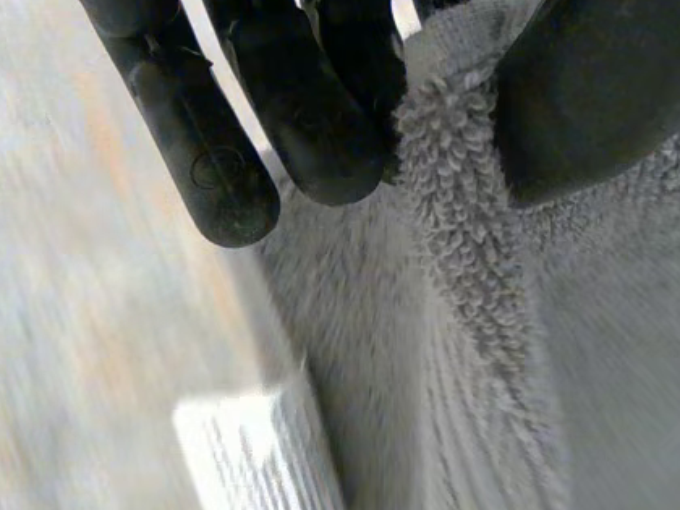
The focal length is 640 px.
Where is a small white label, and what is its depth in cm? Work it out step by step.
Pixel: (261, 489)
Endpoints: (200, 504), (333, 466)
Apparent span = sqrt((333 - 200)^2 + (504 - 466)^2) = 138 px
Physical span ≈ 10.2 cm
Distance from the camera = focal length * physical span / apparent span = 640 * 10.2 / 138 = 47.3 cm
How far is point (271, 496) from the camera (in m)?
0.485
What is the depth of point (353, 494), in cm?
49.7
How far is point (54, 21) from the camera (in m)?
0.541
